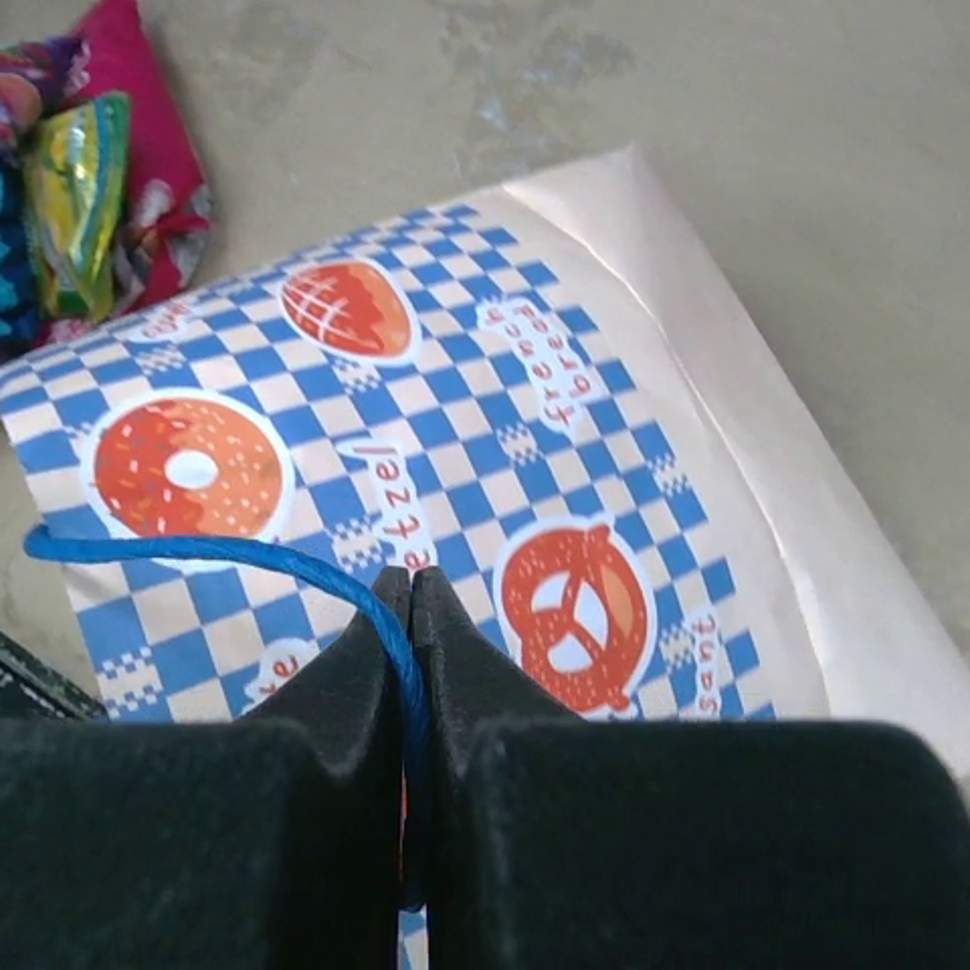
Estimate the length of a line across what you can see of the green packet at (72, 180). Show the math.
Actual size ≈ 12.9 cm
Opposite edges: (62, 315), (79, 106)
Size in pixels = √((79 − 62)² + (315 − 106)²) = 210 px
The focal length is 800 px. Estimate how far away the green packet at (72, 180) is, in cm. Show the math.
Distance = focal length × actual size ÷ size in pixels = 800 × 12.9 ÷ 210 = 49.1 cm
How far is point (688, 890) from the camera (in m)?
0.03
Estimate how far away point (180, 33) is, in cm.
57.6
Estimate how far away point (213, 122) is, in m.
0.56
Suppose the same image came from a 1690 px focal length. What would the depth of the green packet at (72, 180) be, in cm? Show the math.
Distance = focal length × actual size ÷ size in pixels = 1690 × 12.9 ÷ 210 = 103.8 cm
